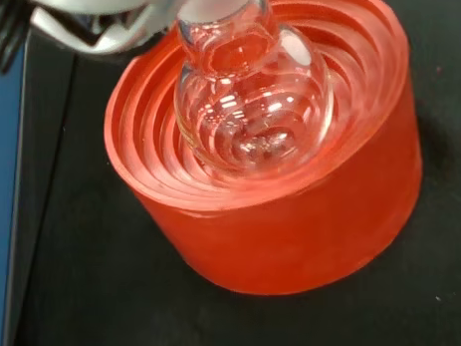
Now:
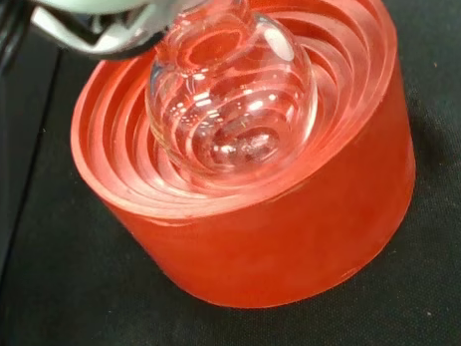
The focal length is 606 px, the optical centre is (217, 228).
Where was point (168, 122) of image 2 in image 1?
[195, 121]
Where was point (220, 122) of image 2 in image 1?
[245, 122]
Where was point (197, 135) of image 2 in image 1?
[220, 133]
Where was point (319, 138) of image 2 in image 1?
[335, 137]
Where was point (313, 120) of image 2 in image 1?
[329, 121]
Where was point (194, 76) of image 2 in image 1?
[222, 80]
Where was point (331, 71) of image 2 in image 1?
[345, 76]
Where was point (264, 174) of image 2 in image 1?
[284, 171]
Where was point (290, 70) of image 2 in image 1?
[307, 74]
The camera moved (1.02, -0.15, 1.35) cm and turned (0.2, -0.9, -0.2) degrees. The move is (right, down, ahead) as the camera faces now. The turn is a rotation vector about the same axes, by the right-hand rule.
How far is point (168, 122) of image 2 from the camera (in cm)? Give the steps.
Same point in image 1: (195, 121)
Lens distortion: small
Without the rotation = (195, 121) rotated by (-0.2, 0.9, 0.2) degrees = (205, 123)
Shift in x = 205 - 168 = 37 px
Pixels from centre = 205 - 217 = -12 px
Depth = (focal length × move right - pixels from centre × move ahead) / shift = (606 × 1.02 - (-12) × 1.35) / 37 = (618.12 - (-16.2)) / 37 = 634.32 / 37 = 17.1 cm
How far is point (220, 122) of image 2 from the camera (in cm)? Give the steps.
Same point in image 1: (245, 122)
Lens distortion: small
Without the rotation = (245, 122) rotated by (-0.2, 0.9, 0.2) degrees = (255, 124)
Shift in x = 255 - 220 = 35 px
Pixels from centre = 255 - 217 = 38 px
Depth = (focal length × move right - pixels from centre × move ahead) / shift = (606 × 1.02 - 38 × 1.35) / 35 = (618.12 - 51.3) / 35 = 566.82 / 35 = 16.2 cm
